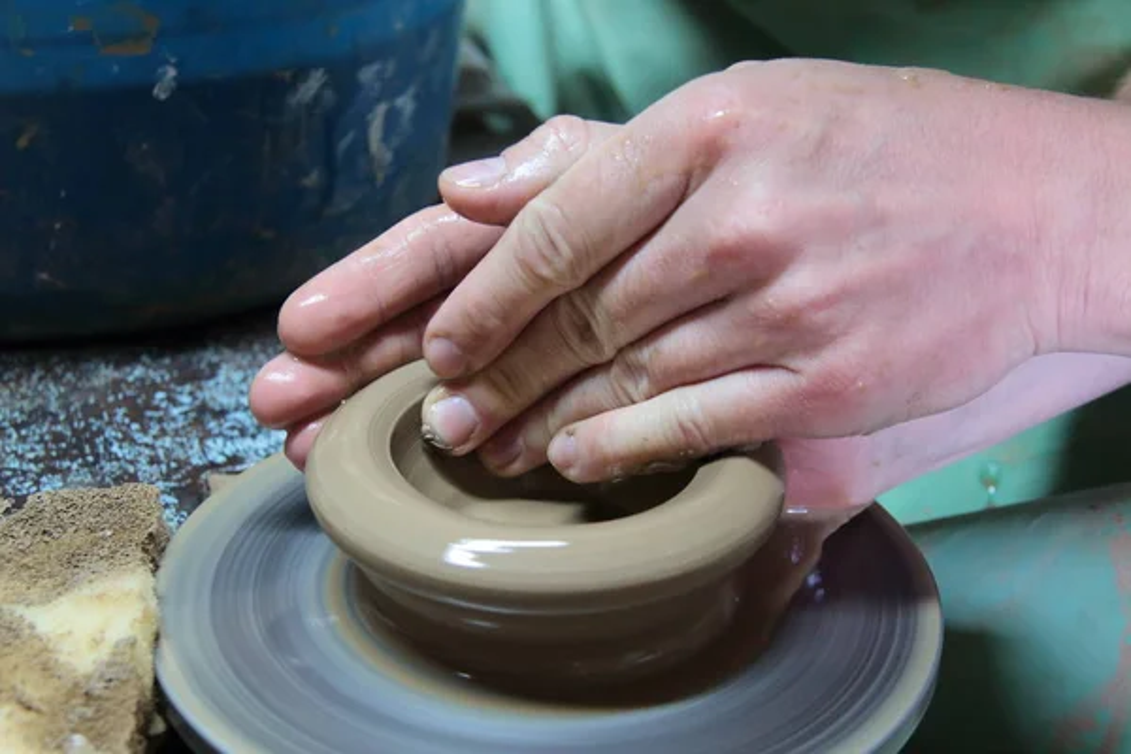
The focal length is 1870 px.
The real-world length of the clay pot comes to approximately 122 mm.
